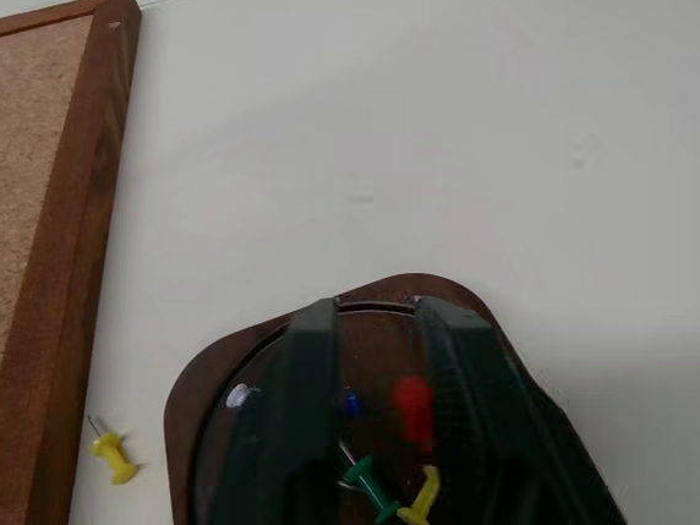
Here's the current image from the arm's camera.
**Question:** I want the one farther from the camera, the dark reddish-brown tray at (x=207, y=392) or the surface at (x=306, y=291).
**Answer:** the surface at (x=306, y=291)

**Question:** Does the surface at (x=570, y=353) sit beyond the 220 mm mark from the camera?
**Answer:** no

**Question:** Please determine how far apart the dark reddish-brown tray at (x=207, y=392) and the surface at (x=167, y=458) are.
**Answer:** 19 mm

**Question:** Report the depth value at the surface at (x=211, y=295).
**Answer:** 155 mm

**Question:** What distance separates the surface at (x=110, y=474) from the camera?
**Answer:** 123 mm

**Question:** Say the depth of the surface at (x=167, y=458).
**Answer:** 121 mm

**Question:** Which one is farther, camera-wise: the surface at (x=699, y=383) or the surface at (x=109, y=31)?
**Answer:** the surface at (x=109, y=31)

